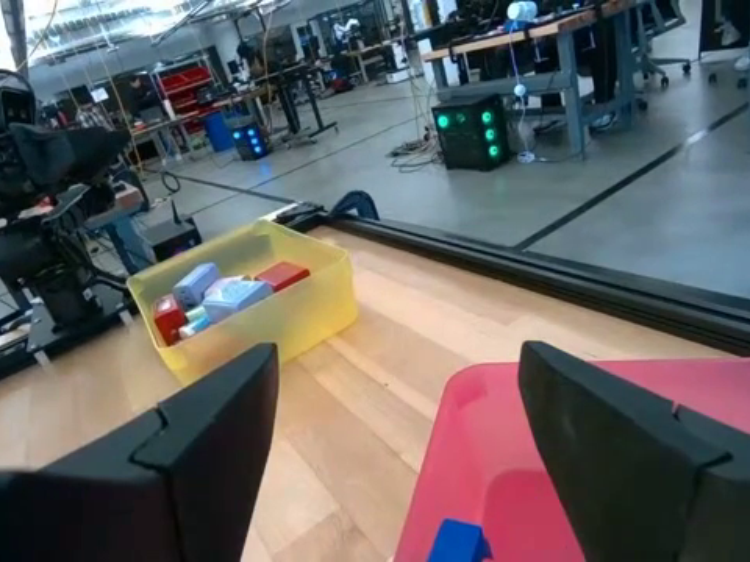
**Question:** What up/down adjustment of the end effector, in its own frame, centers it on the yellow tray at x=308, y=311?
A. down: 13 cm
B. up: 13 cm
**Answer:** A.

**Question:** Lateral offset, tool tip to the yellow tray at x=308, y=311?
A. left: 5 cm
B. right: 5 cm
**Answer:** A.

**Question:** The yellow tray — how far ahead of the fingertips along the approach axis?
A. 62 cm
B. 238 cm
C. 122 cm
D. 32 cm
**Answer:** D.

